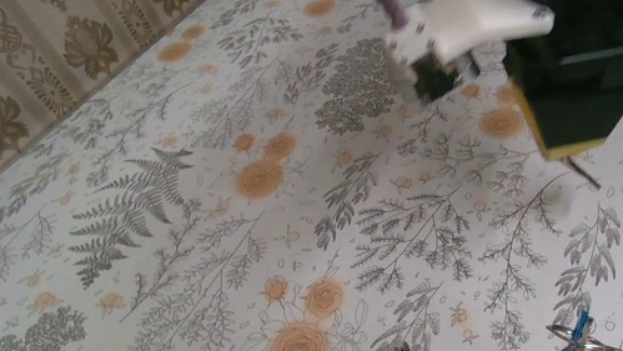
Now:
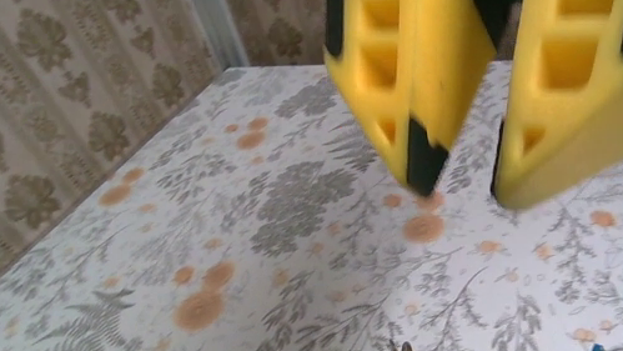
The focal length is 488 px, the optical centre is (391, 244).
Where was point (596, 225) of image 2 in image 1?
out of view
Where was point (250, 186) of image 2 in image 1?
[316, 57]
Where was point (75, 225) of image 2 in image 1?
[133, 78]
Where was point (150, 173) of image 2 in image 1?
[211, 32]
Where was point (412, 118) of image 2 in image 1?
moved
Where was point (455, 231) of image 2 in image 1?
hidden
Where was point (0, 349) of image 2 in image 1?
[63, 193]
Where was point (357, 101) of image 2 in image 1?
moved
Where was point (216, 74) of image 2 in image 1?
out of view
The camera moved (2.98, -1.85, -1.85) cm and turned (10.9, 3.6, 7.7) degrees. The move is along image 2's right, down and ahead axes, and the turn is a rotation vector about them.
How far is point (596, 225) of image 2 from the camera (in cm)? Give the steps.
Same point in image 1: out of view, so can't triangulate
Estimated depth ≈ 43.1 cm
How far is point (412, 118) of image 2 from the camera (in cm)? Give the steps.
Same point in image 1: it moved, so can't triangulate
Estimated depth ≈ 11.1 cm
